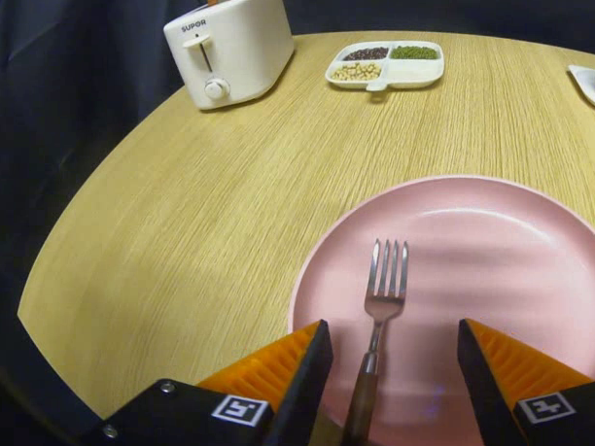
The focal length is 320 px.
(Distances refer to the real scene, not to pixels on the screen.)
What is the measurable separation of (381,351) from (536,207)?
15.4 centimetres

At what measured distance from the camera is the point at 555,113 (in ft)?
0.831

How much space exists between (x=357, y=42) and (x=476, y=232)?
0.510 m

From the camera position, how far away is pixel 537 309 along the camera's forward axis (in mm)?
148

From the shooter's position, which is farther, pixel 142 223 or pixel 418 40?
pixel 418 40

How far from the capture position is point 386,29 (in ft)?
1.986

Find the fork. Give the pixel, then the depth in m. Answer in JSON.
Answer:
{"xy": [371, 352], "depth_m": 0.150}

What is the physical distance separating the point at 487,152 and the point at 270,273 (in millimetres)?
227

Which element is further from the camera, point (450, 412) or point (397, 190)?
point (397, 190)

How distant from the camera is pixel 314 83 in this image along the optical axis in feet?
1.378

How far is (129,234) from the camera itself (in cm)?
31.2

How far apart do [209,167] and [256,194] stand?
9.0 centimetres

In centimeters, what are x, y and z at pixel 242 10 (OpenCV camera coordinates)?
(-9.4, -28.9, 30.6)

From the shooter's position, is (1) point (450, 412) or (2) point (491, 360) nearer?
(2) point (491, 360)

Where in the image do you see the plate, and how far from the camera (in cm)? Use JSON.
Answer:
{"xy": [542, 275], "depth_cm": 15.9}

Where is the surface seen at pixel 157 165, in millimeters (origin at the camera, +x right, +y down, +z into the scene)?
(-189, -78, 383)

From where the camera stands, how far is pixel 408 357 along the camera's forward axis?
0.162 metres

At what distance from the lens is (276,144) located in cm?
33.7

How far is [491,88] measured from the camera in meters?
0.313
